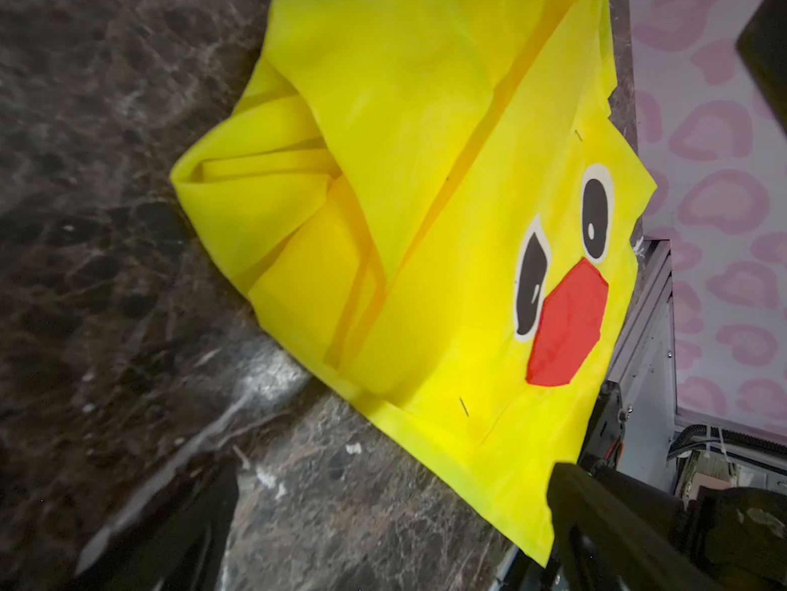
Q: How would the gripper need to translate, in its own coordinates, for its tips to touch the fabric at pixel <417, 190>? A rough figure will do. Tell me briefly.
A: Roughly 1 centimetre right, 7 centimetres up and 4 centimetres forward.
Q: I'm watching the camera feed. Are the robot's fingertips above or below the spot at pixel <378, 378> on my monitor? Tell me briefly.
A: In the photo, the robot's fingertips are below the spot at pixel <378, 378>.
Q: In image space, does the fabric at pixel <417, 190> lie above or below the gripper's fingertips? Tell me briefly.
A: In the photo, the fabric at pixel <417, 190> is above the gripper's fingertips.
